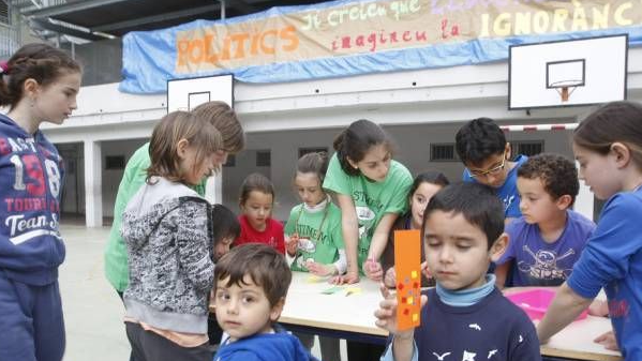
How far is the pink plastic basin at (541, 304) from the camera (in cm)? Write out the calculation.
Edge pixels: (504, 291), (586, 317)
Real size: about 30.4 cm
Size in pixels = sqrt((586 - 504)^2 + (317 - 291)^2) = 86 px
Focal length: about 520 px
Depth = focal length * real size / size in pixels = 520 * 30.4 / 86 = 183.8 cm
